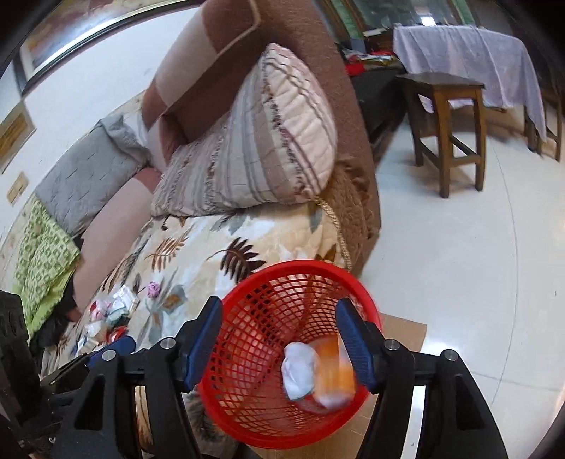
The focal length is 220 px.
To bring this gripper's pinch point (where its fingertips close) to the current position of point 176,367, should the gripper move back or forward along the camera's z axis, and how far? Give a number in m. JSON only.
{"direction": "back", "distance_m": 0.064}

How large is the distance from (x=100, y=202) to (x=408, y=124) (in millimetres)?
2030

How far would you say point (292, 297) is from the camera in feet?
0.943

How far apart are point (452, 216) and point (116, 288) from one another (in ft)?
3.943

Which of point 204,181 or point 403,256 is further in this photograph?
point 403,256

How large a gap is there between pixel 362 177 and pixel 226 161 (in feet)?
0.907

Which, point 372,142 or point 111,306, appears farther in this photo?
point 372,142

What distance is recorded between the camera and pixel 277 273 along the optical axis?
267 mm

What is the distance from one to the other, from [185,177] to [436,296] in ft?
2.780

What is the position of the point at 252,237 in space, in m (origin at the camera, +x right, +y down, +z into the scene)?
(-0.043, -0.012, 0.354)

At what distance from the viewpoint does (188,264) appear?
39.1cm

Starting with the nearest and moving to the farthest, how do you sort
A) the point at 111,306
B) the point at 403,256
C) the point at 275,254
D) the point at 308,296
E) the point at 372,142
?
the point at 308,296 → the point at 275,254 → the point at 111,306 → the point at 403,256 → the point at 372,142

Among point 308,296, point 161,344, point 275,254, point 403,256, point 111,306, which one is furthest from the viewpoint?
point 403,256

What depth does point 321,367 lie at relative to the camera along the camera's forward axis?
11.41 inches

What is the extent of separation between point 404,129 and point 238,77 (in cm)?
134.8

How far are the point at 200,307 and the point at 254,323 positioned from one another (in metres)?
0.086

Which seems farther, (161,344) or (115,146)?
(115,146)

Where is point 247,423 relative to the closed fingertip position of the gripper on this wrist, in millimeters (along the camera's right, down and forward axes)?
(-38, 172, 59)

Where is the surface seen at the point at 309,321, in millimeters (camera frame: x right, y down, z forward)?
(47, 116, 311)

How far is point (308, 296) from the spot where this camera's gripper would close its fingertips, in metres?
0.157

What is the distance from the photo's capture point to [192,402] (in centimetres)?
23.1

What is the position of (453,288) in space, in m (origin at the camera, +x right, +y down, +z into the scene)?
(0.529, 0.133, 0.489)

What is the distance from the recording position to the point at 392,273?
24.93 inches

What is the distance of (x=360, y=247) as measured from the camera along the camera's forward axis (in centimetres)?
45.8

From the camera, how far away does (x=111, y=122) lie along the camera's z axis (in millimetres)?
646

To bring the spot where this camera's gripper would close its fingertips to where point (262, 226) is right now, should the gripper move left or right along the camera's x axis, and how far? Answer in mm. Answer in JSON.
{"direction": "left", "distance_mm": 29}

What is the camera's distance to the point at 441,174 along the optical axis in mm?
659
